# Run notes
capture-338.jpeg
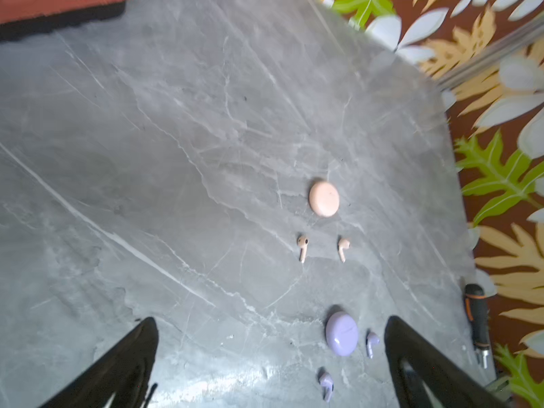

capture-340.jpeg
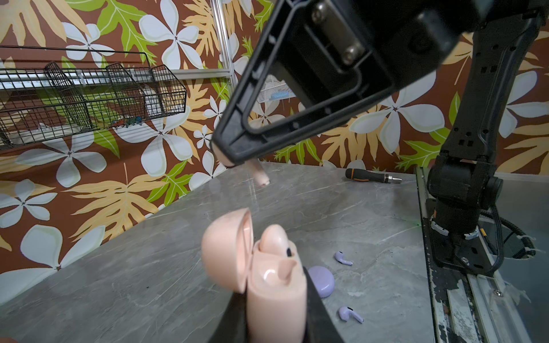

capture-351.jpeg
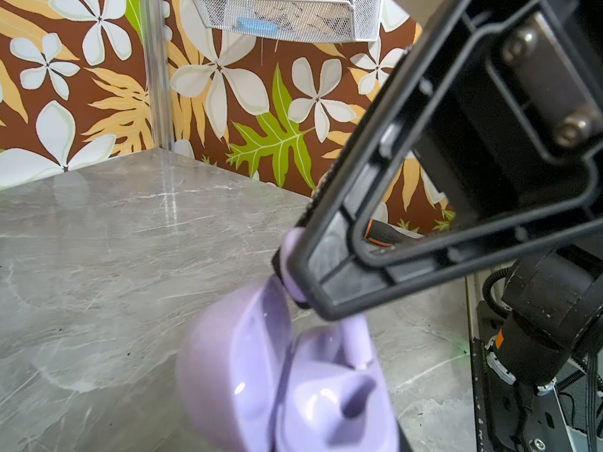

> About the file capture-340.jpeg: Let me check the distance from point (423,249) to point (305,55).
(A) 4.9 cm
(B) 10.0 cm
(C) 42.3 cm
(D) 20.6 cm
C
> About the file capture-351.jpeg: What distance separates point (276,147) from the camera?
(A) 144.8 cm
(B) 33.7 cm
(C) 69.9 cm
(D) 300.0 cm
C
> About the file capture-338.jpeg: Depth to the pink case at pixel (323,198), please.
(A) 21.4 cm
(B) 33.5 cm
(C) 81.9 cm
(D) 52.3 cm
B
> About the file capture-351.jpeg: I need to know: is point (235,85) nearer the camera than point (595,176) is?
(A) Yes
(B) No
B
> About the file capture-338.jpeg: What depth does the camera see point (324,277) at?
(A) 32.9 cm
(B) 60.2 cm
A
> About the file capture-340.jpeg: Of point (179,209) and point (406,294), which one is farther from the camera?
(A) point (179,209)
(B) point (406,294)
A
